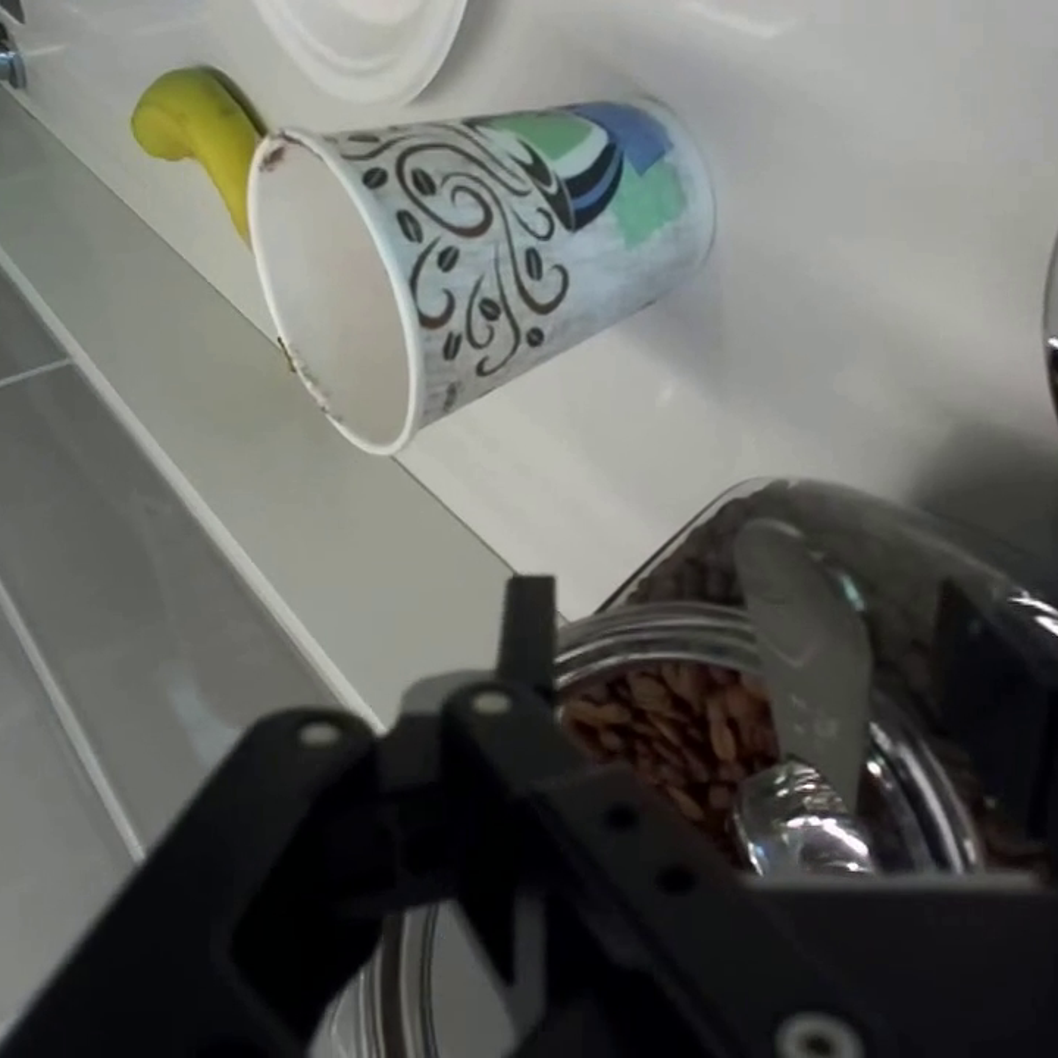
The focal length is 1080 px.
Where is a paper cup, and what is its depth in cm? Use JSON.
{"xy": [468, 240], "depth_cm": 26.5}
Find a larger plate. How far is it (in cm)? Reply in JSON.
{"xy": [369, 46], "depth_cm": 42.2}
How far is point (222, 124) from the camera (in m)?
0.544
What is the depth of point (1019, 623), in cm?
14.7
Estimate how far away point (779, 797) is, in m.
0.227
